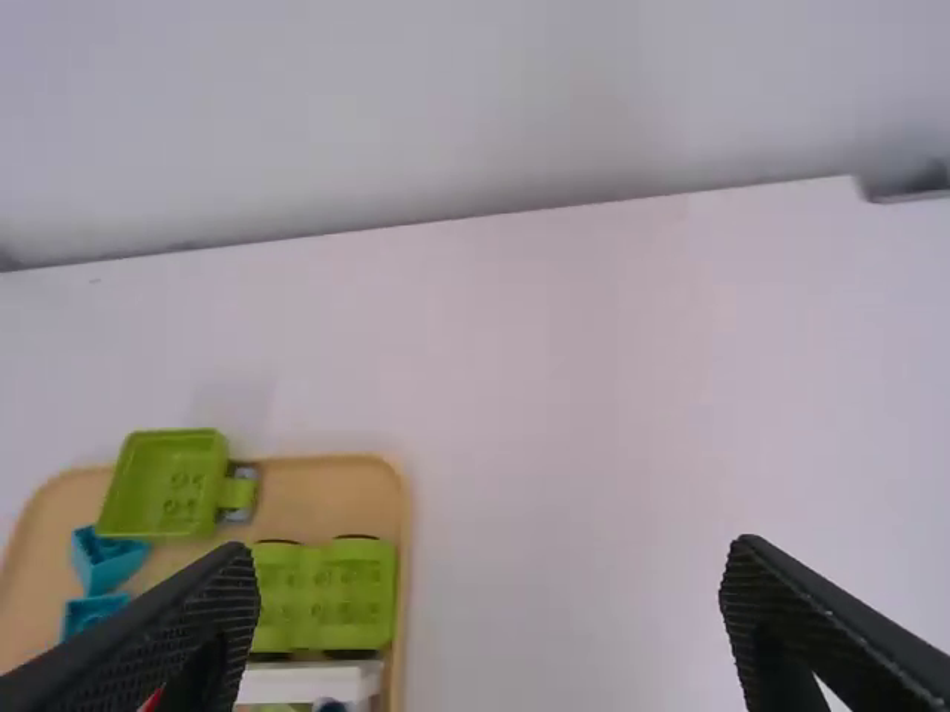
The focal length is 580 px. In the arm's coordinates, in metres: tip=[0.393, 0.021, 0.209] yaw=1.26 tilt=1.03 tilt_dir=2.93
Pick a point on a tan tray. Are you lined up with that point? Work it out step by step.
Tan tray: pixel (389, 512)
Spot straight below the gripper: (574, 676)
Offset right in the picture ~ -0.103 m
Offset up in the picture ~ 0.090 m
Picture right, in the arm's axes = (cos(yaw), sin(yaw)) = (cos(1.26), sin(1.26)) = (0.306, 0.952)
Picture up, in the arm's axes = (-sin(yaw), cos(yaw)) = (-0.952, 0.306)
Move = offset right * picture right + offset up * picture up = -0.103 * (0.306, 0.952) + 0.090 * (-0.952, 0.306) = (-0.117, -0.071) m
Target = tip + move = (0.393, 0.021) + (-0.117, -0.071) = (0.276, -0.050) m
Distance to move = sqrt((-0.117)**2 + (-0.071)**2) = 0.137 m
Lined up (within 0.02 m)? 0.137 >= 0.02, so no
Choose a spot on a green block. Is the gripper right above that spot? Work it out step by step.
Green block: pixel (328, 598)
Spot straight below the gripper: (574, 676)
Offset right in the picture ~ -0.128 m
Offset up in the picture ~ 0.039 m
Picture right, in the arm's axes = (cos(yaw), sin(yaw)) = (cos(1.26), sin(1.26)) = (0.306, 0.952)
Picture up, in the arm's axes = (-sin(yaw), cos(yaw)) = (-0.952, 0.306)
Move = offset right * picture right + offset up * picture up = -0.128 * (0.306, 0.952) + 0.039 * (-0.952, 0.306) = (-0.076, -0.110) m
Target = tip + move = (0.393, 0.021) + (-0.076, -0.110) = (0.317, -0.089) m
Distance to move = sqrt((-0.076)**2 + (-0.110)**2) = 0.134 m
Lined up (within 0.02 m)? 0.134 >= 0.02, so no
